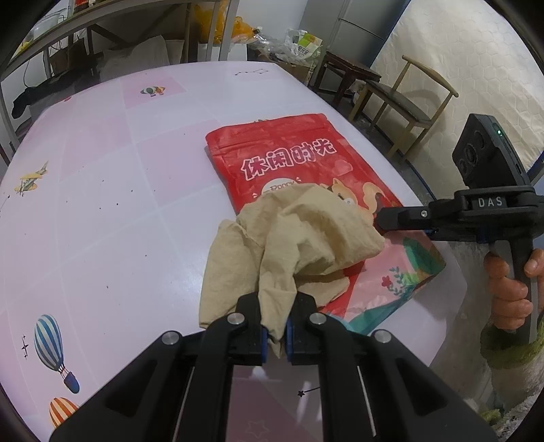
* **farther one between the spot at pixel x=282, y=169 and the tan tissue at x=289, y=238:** The spot at pixel x=282, y=169.
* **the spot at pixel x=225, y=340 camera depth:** 65 millimeters.
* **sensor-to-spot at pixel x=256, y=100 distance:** 267 millimeters.
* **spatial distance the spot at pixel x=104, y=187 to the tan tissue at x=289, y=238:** 174 millimeters.
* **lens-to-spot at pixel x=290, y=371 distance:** 109 millimeters.
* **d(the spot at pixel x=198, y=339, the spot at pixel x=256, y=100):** 304 millimeters.
